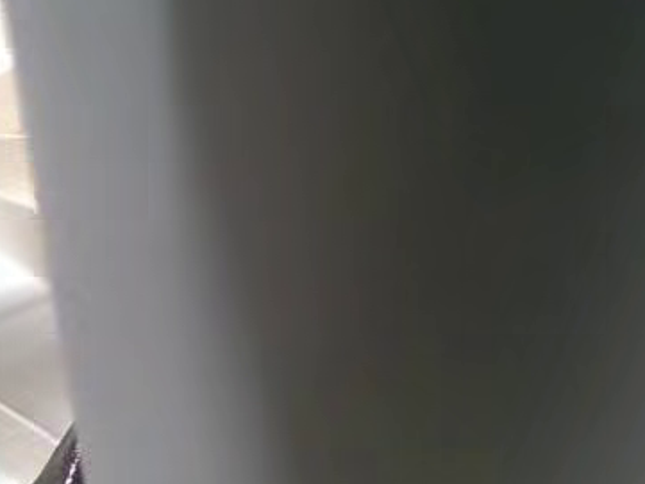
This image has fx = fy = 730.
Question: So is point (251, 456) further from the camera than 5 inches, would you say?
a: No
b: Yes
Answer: a

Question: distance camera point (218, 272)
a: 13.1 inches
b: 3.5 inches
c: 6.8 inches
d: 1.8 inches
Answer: d

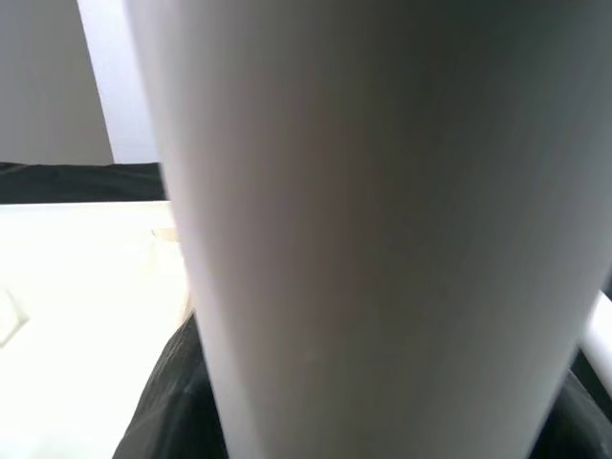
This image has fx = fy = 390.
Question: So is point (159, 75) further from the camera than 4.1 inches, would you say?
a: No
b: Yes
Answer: a

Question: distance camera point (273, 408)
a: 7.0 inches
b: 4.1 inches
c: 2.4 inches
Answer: c

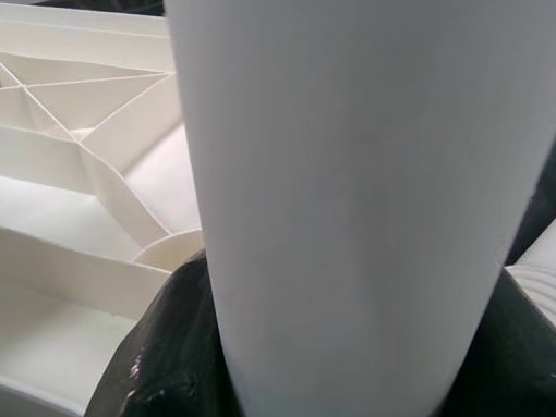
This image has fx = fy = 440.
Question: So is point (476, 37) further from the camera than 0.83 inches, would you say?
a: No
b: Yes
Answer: b

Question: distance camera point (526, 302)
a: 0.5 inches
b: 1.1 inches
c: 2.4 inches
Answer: c

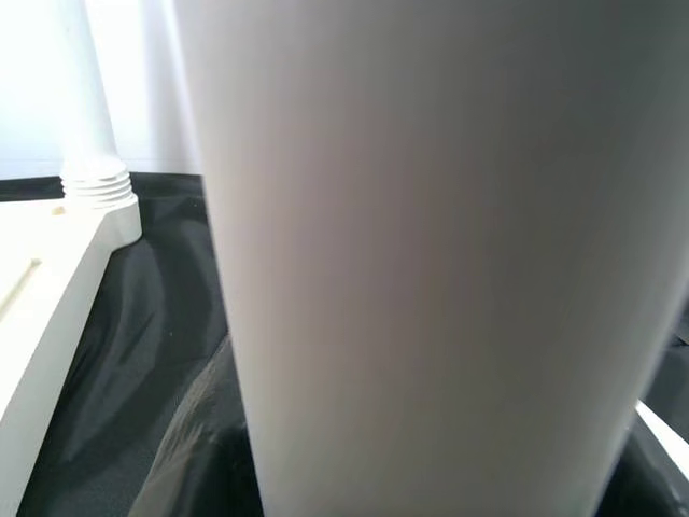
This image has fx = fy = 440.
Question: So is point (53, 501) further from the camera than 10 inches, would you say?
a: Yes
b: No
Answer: b

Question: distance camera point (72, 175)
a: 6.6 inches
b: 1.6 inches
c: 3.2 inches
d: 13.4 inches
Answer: d

